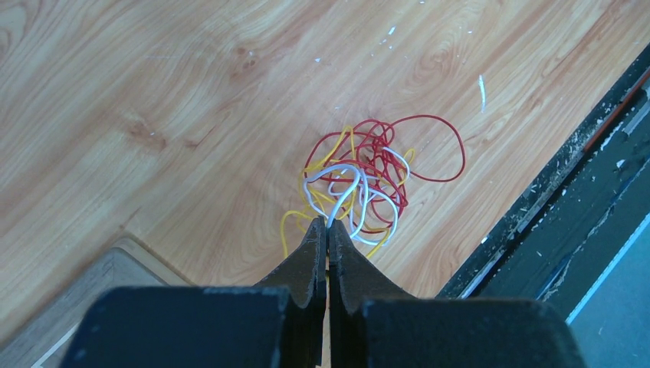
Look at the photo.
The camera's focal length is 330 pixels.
- From where this photo was taken, how far away is the surface at (487, 123)? Reply in plain English.
- The range from the camera to the surface at (487, 123) is 31.7 cm.
- How far is the surface at (631, 329) from where the picture was taken? Reply in plain English.
- The camera is separated from the surface at (631, 329) by 41.2 cm.
- What's the camera's distance to the surface at (445, 251)? Reply in plain English.
- The range from the camera to the surface at (445, 251) is 32.2 cm.
- please estimate depth for the surface at (237, 271)
Reply in plain English.
- The camera is separated from the surface at (237, 271) by 26.5 cm.
- Need depth of the surface at (441, 159) from the camera. Reply in plain English.
- The range from the camera to the surface at (441, 159) is 30.7 cm.
- Please report the distance between the lens and the surface at (47, 36). Reply in plain English.
- The scene depth at the surface at (47, 36) is 21.0 cm.
- What's the depth to the surface at (378, 191)? Reply in plain English.
- The depth of the surface at (378, 191) is 28.9 cm.
- Measure the surface at (445, 251) to the surface at (378, 191), straight line. Reply in plain English.
- From the surface at (445, 251) to the surface at (378, 191) it is 9.8 cm.
